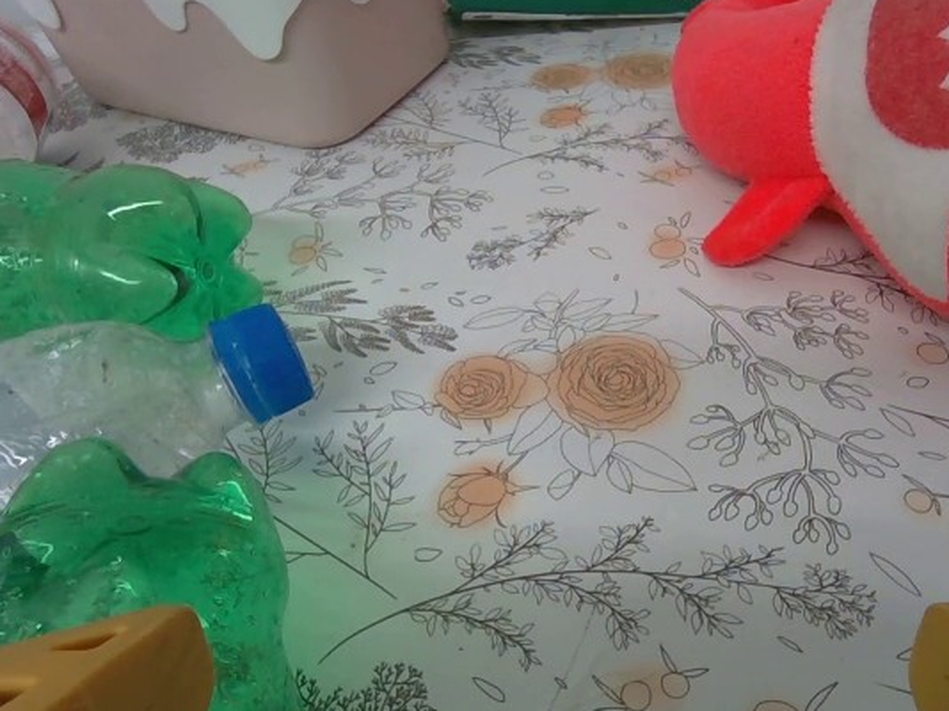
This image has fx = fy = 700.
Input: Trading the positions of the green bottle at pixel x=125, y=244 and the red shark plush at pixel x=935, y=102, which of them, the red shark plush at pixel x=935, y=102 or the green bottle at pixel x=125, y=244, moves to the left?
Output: The red shark plush.
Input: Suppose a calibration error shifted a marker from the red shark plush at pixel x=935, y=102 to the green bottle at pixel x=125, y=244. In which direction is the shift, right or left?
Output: Left.
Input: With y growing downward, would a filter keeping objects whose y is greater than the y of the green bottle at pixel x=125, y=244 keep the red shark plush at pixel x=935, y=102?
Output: No.
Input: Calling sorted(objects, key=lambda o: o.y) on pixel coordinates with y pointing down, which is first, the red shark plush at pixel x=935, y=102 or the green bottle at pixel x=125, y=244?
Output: The red shark plush.
